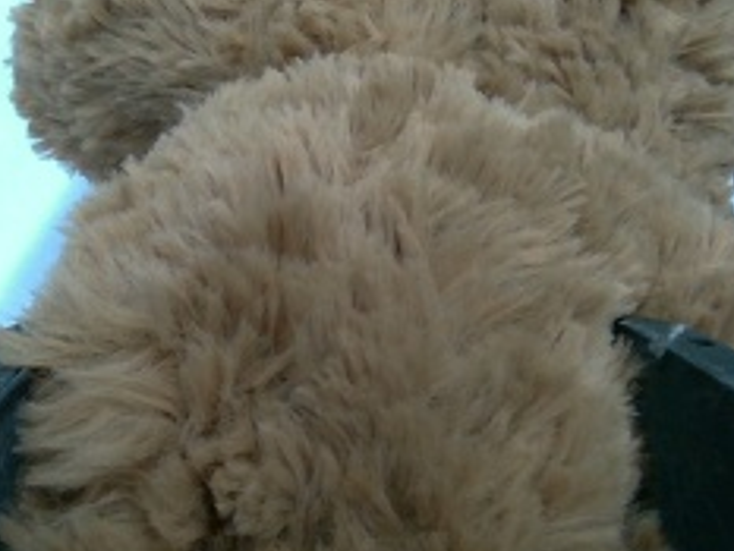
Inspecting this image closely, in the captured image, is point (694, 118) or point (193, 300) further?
point (694, 118)

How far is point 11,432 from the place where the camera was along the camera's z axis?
68 millimetres

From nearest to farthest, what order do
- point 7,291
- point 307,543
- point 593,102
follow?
point 307,543 < point 593,102 < point 7,291

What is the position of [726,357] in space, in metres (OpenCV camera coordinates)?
(0.041, 0.010, 0.084)

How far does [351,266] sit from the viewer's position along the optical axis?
78 mm

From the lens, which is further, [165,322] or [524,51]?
[524,51]

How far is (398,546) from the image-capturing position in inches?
2.80

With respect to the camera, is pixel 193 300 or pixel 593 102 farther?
pixel 593 102

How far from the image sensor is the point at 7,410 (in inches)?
2.66

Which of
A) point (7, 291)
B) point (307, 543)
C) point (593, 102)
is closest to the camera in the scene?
point (307, 543)

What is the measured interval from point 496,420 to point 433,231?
2.3 centimetres

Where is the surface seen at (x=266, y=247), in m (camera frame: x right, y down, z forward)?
(-0.012, -0.003, 0.079)

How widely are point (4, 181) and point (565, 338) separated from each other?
0.23 metres

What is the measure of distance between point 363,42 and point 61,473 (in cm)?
9.8

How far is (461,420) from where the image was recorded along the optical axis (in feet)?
0.24

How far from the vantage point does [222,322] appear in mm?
75

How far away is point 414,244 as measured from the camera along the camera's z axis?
81mm

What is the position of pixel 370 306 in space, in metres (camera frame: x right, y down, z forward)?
(0.000, 0.004, 0.077)

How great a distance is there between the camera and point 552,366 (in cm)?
7.9

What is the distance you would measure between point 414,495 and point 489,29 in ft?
0.32

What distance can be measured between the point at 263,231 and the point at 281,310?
0.033 ft

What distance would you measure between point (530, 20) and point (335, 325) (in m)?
0.09

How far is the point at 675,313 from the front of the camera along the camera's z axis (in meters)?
0.09
